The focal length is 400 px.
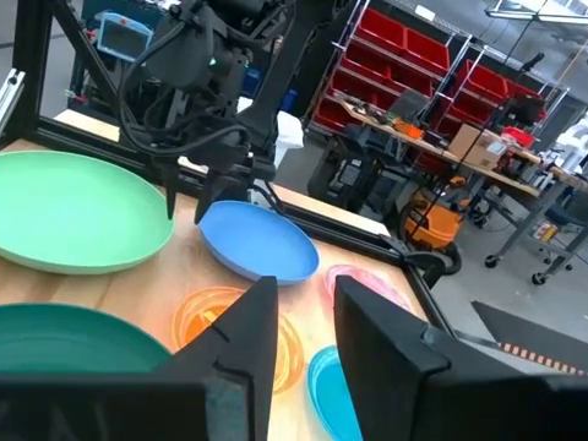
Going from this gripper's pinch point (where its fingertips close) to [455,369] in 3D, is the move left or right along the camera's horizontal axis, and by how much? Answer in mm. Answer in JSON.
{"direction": "right", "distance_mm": 21}

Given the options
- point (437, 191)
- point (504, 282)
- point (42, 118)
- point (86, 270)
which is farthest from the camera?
point (504, 282)

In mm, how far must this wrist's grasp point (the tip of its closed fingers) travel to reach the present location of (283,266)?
502

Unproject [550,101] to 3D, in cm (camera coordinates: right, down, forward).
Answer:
(311.0, -145.4, 504.4)

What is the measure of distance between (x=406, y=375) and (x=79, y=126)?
2.568ft

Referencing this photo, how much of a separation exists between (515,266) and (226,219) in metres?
4.060

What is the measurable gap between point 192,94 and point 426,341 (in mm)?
389

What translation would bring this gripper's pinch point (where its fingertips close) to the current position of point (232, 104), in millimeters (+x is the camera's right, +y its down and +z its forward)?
(-71, -146, 322)

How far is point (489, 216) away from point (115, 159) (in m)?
4.773

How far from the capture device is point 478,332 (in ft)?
8.480

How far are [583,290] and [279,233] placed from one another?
15.456 feet

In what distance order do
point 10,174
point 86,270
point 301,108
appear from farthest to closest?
point 301,108 → point 10,174 → point 86,270

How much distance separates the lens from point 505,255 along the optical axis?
4095mm

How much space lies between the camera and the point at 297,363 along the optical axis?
45.7cm

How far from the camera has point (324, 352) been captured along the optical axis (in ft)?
1.586

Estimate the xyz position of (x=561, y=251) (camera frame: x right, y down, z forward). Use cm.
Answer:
(244.0, 28.7, 379.5)

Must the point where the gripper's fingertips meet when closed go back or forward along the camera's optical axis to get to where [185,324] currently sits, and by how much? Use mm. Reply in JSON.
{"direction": "forward", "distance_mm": 324}

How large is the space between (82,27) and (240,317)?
24.80 inches

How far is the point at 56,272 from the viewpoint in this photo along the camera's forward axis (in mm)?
415

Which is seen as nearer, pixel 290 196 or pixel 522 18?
pixel 290 196

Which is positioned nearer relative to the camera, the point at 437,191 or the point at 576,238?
the point at 437,191

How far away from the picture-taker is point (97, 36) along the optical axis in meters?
2.245

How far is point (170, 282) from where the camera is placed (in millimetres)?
482

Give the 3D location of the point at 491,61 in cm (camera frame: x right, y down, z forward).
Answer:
(220.9, -178.2, 461.3)

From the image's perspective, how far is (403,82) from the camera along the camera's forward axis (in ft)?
14.436

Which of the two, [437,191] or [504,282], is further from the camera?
[504,282]

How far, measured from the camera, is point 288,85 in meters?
0.625
